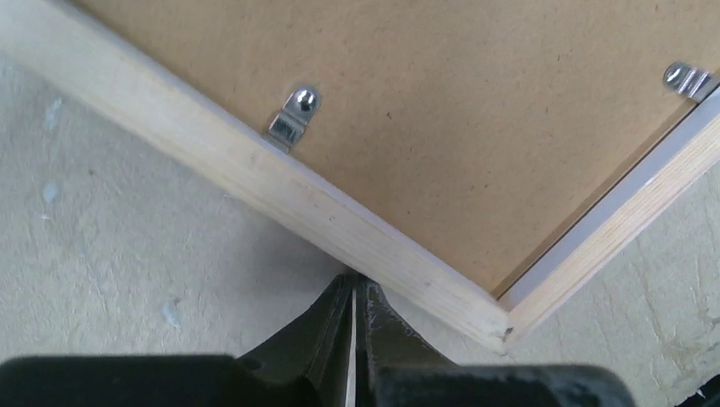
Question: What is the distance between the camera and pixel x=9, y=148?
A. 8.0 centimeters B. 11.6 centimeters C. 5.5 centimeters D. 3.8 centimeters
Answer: B.

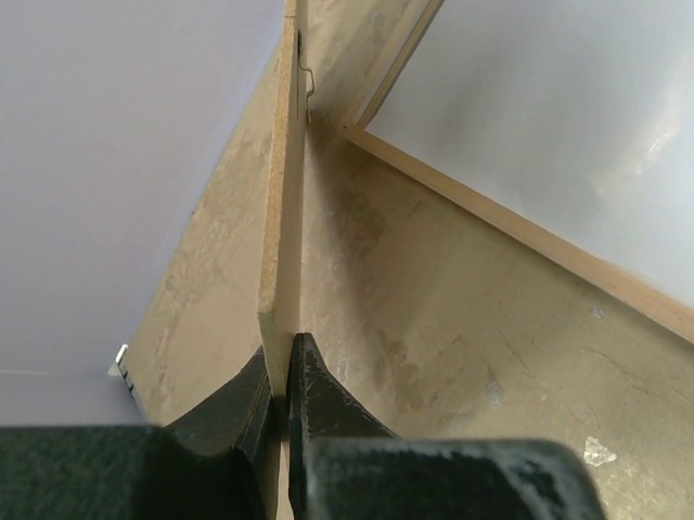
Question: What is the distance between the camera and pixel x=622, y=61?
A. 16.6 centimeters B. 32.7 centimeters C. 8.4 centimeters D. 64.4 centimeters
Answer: B.

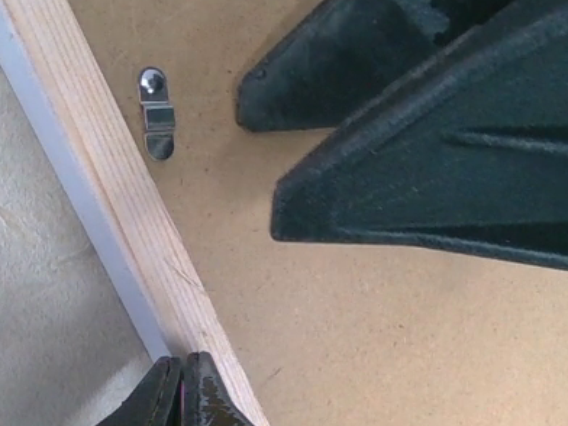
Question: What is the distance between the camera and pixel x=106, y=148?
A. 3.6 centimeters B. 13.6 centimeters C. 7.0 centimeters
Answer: B.

